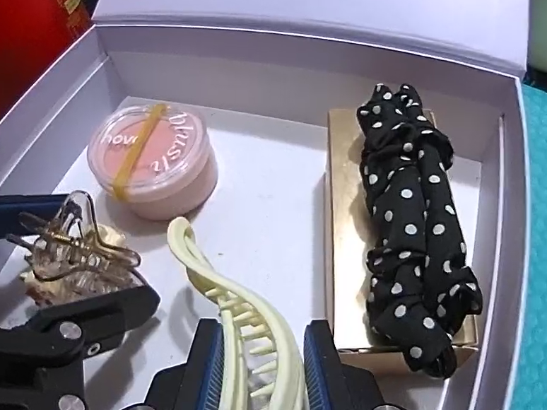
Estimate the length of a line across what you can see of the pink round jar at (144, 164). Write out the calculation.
Actual size ≈ 5.1 cm
Edges: (97, 181), (210, 141)
Size in pixels = √((210 − 97)² + (181 − 141)²) = 120 px
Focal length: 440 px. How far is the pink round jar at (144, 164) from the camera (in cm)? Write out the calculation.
Depth = focal length × actual size / size in pixels = 440 × 5.1 / 120 = 18.7 cm
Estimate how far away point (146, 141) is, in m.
0.182
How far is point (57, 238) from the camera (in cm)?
14.9
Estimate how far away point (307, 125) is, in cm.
21.9
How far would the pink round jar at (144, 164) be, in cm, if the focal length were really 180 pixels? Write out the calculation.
Depth = focal length × actual size / size in pixels = 180 × 5.1 / 120 = 7.6 cm
